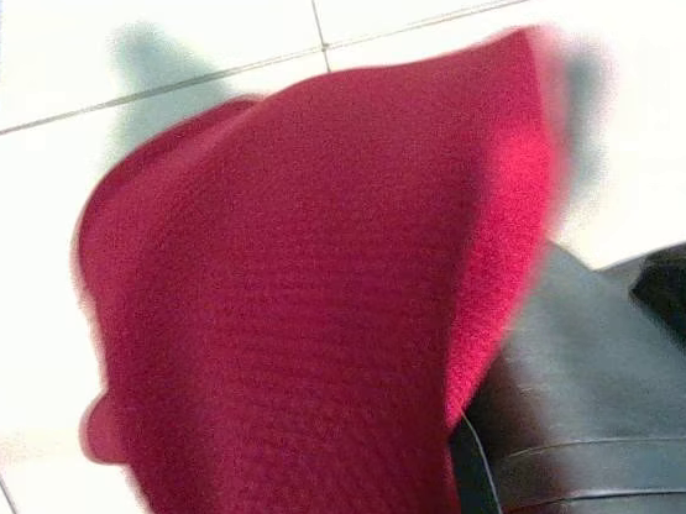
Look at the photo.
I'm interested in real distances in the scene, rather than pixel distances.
I'm wondering how far the point at (131, 26) is from the point at (246, 68).

5.0 in

What's the range from the camera to the point at (246, 68)?

21.9 in

Tell me how far into the scene the point at (396, 1) sits, measured from the camera.

23.0 in

